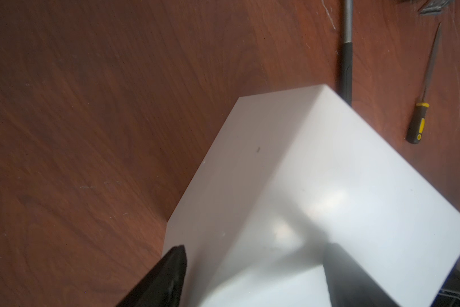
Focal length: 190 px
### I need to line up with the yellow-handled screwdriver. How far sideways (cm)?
25.4 centimetres right to line up with the yellow-handled screwdriver.

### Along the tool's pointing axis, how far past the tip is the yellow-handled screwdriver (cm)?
Something like 21.3 centimetres.

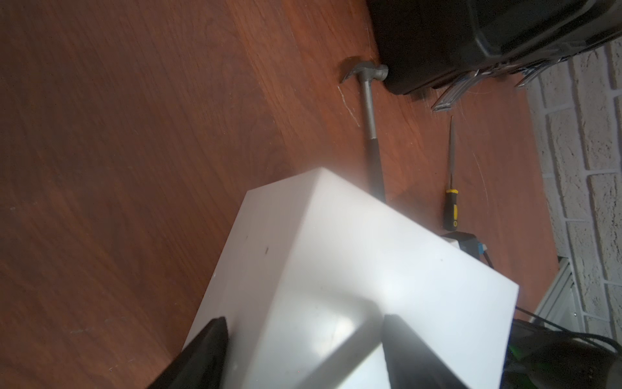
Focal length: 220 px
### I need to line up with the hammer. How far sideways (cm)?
7.3 centimetres right to line up with the hammer.

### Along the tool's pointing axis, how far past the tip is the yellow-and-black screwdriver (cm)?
Something like 22.5 centimetres.

